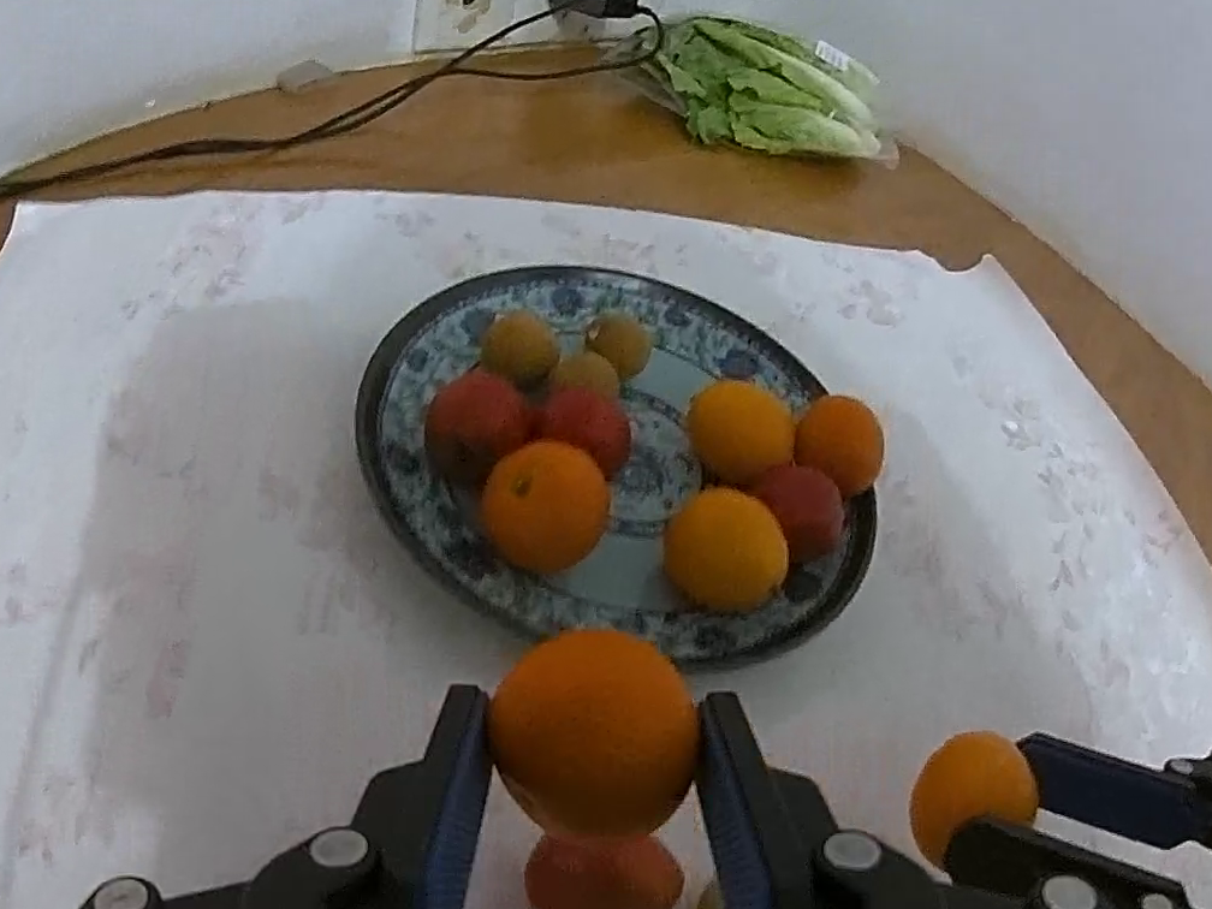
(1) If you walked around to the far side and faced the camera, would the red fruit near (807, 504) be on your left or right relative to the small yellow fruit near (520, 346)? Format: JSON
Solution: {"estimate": "left"}
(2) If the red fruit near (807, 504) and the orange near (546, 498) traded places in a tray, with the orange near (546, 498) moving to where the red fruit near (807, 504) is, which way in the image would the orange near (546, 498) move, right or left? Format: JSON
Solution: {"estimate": "right"}
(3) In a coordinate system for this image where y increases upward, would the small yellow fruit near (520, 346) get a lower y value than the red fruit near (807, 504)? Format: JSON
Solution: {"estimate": "no"}
